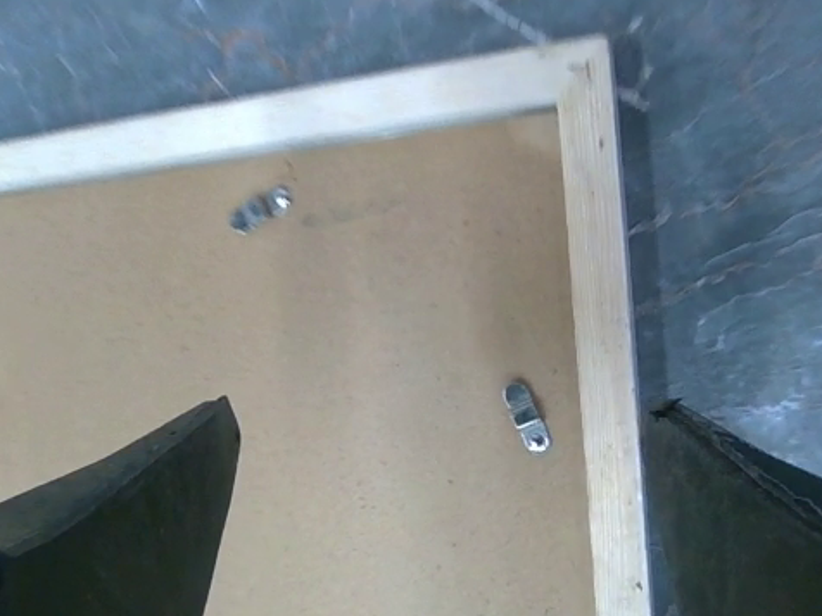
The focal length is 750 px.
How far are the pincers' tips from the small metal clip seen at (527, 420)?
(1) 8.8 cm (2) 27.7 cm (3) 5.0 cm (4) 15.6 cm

(1)

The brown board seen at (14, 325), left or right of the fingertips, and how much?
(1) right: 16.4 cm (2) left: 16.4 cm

(2)

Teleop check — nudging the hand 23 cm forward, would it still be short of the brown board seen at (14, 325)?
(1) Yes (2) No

(2)

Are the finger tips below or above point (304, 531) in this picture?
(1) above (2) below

(1)

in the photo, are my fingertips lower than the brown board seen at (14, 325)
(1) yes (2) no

(1)

